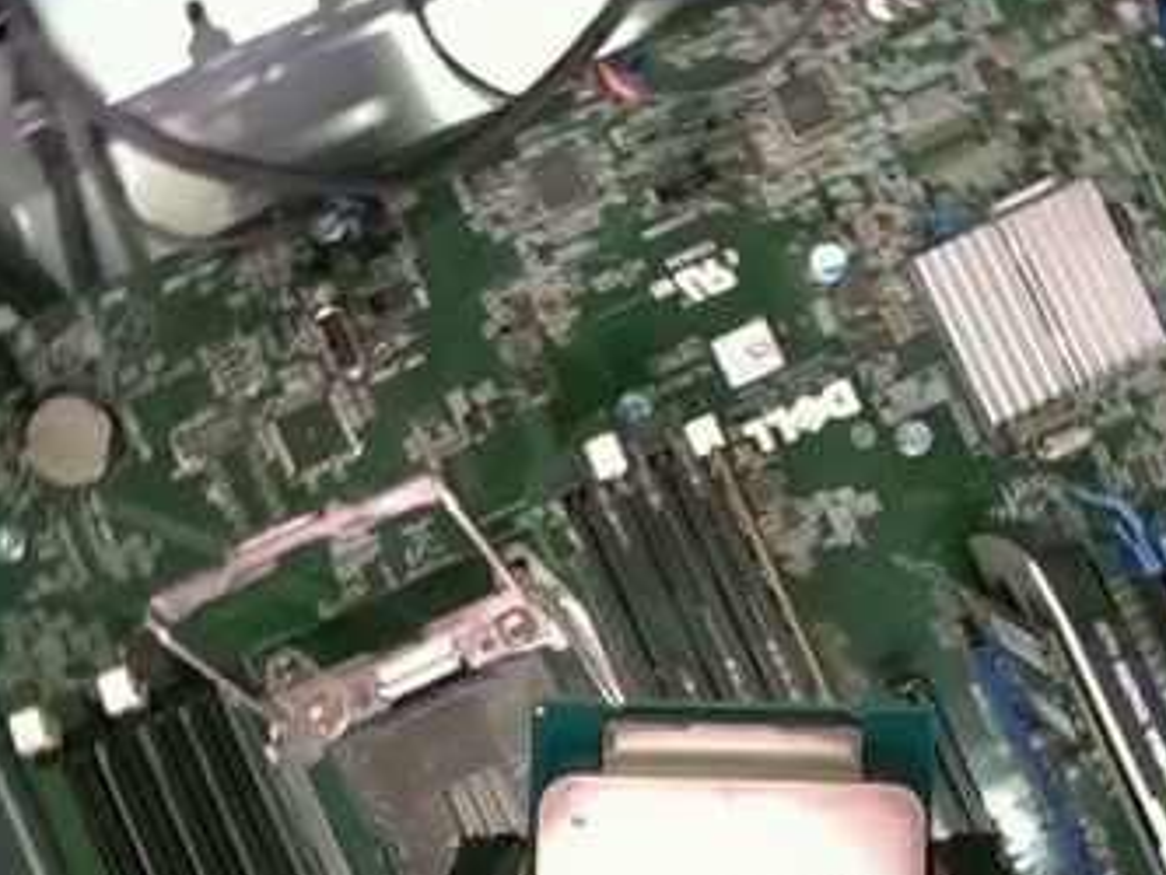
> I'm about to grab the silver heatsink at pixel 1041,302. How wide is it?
1.7 in
